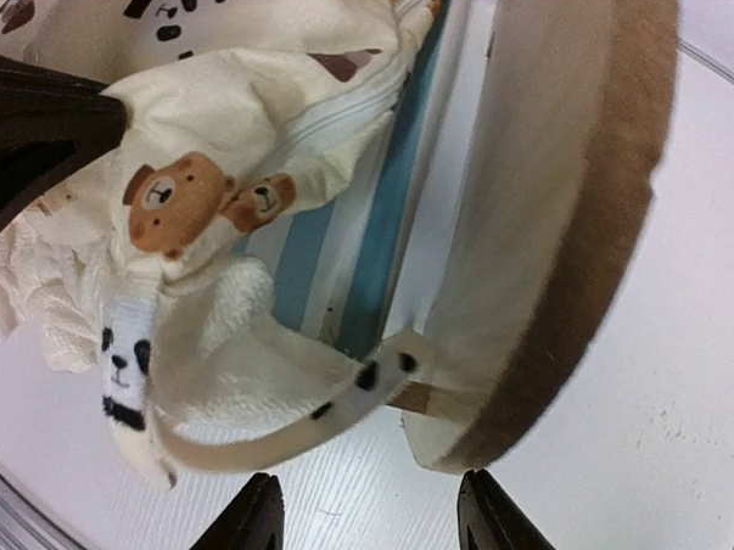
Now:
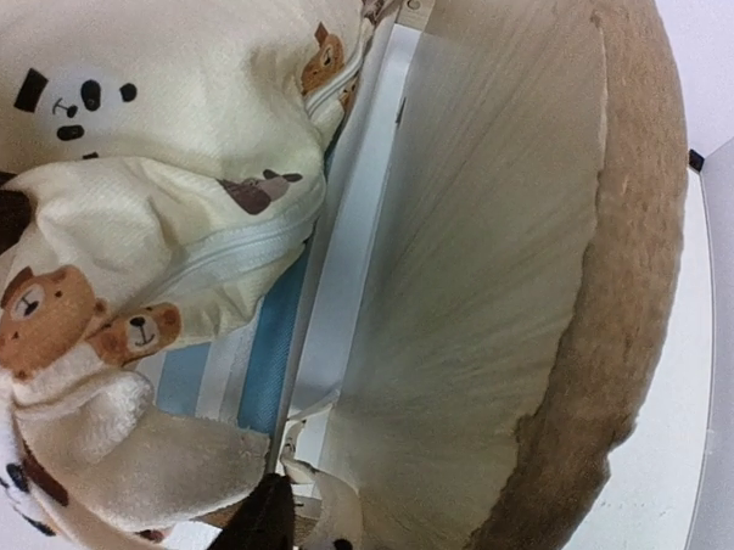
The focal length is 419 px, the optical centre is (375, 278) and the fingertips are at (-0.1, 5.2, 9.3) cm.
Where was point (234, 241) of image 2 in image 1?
[328, 112]
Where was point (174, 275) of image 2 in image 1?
[281, 149]
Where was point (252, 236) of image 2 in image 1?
[344, 104]
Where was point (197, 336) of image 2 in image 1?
[310, 200]
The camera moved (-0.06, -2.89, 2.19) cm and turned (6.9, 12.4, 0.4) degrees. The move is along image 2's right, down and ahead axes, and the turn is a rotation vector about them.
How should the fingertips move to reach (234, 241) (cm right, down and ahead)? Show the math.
Match in image 1: (328, 112)
Lens distortion: too large to triangulate
Depth ≈ 10.9 cm
Right of the camera = (x − centre x) × depth / focal length = (234 − 375) × 10.9 / 419 = -3.7 cm
Down from the camera = (y − centre y) × depth / focal length = (241 − 278) × 10.9 / 419 = -1.0 cm
Offset = (right, down, depth) − fingertips = (-3.7, -1.0, 10.9) − (-0.1, 5.2, 9.3) = (-3.6, -6.2, 1.6) cm
Between the fingers? no
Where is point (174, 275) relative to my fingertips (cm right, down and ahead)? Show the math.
Match in image 1: (281, 149)
Lens distortion: too large to triangulate
Depth ≈ 10.0 cm
Right of the camera ≈ -5.2 cm
Down from the camera ≈ -0.1 cm
Offset = (right, down, depth) − fingertips = (-5.2, -0.1, 10.0) − (-0.1, 5.2, 9.3) = (-5.1, -5.3, 0.7) cm
Between the fingers? no
